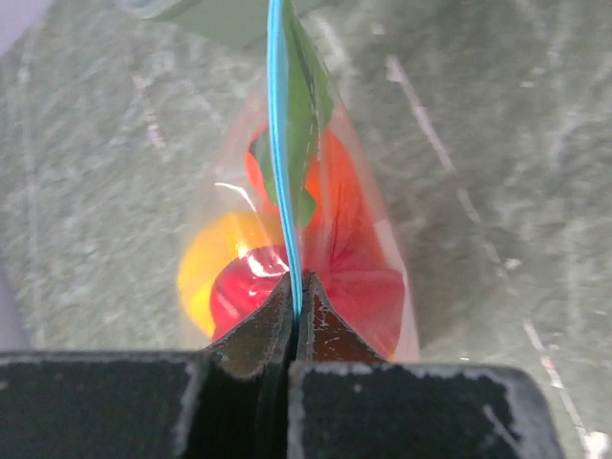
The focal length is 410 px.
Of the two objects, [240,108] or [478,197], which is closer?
[478,197]

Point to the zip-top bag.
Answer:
(224,191)

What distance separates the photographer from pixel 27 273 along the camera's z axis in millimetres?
491

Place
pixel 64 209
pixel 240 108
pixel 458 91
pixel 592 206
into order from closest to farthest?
pixel 592 206 < pixel 458 91 < pixel 240 108 < pixel 64 209

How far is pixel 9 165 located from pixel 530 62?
55.7 cm

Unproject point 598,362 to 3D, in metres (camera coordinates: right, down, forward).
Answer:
(0.189, 0.086, 0.257)

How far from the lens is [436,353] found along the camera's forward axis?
0.30m

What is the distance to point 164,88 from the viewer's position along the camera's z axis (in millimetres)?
401

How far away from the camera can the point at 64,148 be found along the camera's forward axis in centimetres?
46.1

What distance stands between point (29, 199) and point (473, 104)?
1.597 ft

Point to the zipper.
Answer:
(280, 143)

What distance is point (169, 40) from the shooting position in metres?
0.40

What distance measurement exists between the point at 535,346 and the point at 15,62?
60.9 centimetres

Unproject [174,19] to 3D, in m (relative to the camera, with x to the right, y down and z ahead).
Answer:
(-0.091, -0.145, 0.287)

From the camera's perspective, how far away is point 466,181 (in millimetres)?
289

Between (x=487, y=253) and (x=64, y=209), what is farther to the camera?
(x=64, y=209)

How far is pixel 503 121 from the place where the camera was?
0.913 ft

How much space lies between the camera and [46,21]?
0.47m

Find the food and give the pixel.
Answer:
(347, 277)
